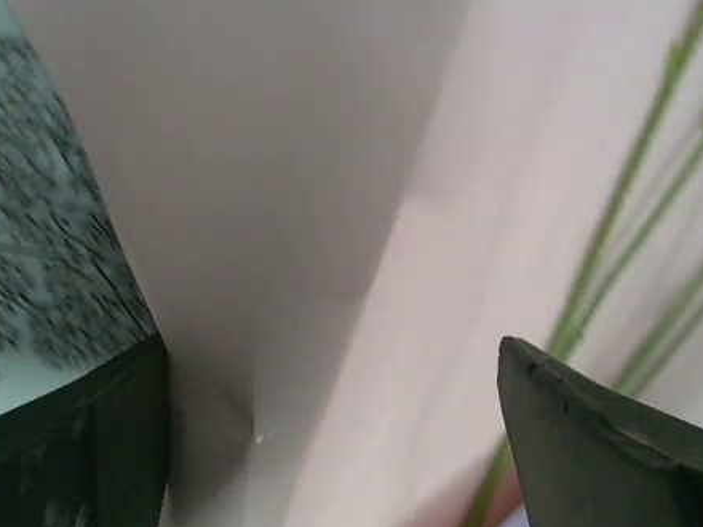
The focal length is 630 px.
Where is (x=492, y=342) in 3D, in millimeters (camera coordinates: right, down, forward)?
(59, 33, 263)

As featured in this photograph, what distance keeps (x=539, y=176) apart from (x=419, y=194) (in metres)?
0.06

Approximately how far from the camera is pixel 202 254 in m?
0.15

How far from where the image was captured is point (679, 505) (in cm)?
6.9

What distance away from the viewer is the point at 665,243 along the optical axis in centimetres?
33.6

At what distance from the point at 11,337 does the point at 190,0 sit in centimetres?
8.1

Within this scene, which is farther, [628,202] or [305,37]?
[628,202]

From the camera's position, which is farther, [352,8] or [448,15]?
[448,15]

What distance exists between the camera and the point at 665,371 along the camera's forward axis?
1.394 feet

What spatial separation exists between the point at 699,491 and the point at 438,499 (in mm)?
239

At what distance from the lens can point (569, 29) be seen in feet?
0.70

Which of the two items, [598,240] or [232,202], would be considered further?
[598,240]

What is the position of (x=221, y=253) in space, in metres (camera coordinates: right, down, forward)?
(-0.033, -0.003, 0.158)

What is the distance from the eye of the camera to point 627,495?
0.08 m

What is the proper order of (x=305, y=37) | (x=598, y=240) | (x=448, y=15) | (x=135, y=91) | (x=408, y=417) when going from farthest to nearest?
(x=598, y=240)
(x=408, y=417)
(x=448, y=15)
(x=305, y=37)
(x=135, y=91)

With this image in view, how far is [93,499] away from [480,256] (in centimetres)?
16.8

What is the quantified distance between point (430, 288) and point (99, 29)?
0.452 ft

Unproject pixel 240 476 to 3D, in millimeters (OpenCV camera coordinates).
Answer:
(-35, 67, 195)

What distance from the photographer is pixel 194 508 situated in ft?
0.61

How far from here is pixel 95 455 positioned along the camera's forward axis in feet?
0.31

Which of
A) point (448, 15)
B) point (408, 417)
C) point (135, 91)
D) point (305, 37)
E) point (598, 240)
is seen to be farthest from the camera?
point (598, 240)

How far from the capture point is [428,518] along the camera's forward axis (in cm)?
28.9

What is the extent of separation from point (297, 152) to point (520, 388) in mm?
80
